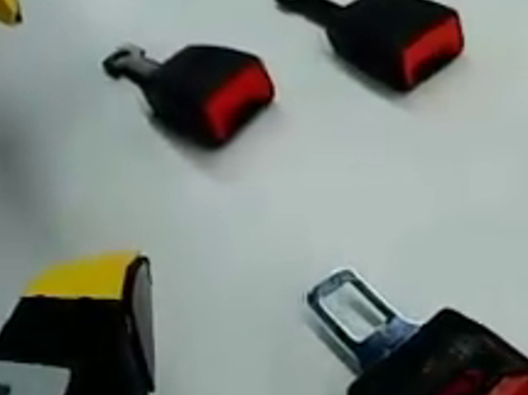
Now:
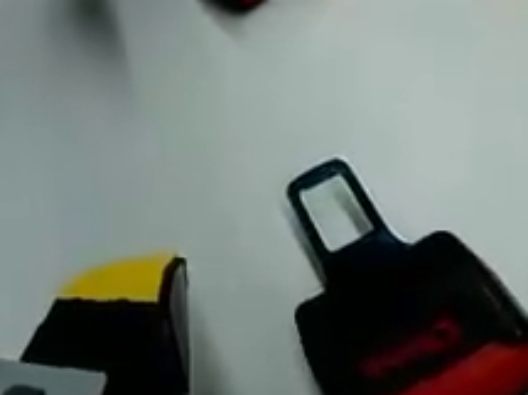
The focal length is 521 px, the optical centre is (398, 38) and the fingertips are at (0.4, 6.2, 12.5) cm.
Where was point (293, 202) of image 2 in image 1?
[314, 309]
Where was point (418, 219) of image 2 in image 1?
[418, 306]
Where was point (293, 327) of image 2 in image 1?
out of view
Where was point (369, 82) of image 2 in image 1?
[346, 202]
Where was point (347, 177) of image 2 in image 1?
[355, 283]
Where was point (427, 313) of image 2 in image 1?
[451, 369]
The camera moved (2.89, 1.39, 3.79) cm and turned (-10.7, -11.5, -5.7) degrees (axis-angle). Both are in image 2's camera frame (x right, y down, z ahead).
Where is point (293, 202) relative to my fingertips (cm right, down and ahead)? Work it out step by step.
Match in image 1: (314, 309)
Lens distortion: too large to triangulate
Estimated depth ≈ 15.9 cm
Right of the camera ≈ -3.4 cm
Down from the camera ≈ 5.3 cm
From the fingertips = (right, down, depth) − fingertips = (-3.4, 5.3, 15.9) − (0.4, 6.2, 12.5) = (-3.8, -0.9, 3.4) cm
Between the fingers? no
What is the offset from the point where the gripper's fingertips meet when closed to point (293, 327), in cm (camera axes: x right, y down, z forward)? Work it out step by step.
Match in image 1: out of view, so can't triangulate
Estimated depth ≈ 13.2 cm
Right of the camera ≈ -3.1 cm
Down from the camera ≈ 8.4 cm
From the fingertips = (right, down, depth) − fingertips = (-3.1, 8.4, 13.2) − (0.4, 6.2, 12.5) = (-3.5, 2.2, 0.7) cm
Between the fingers? no
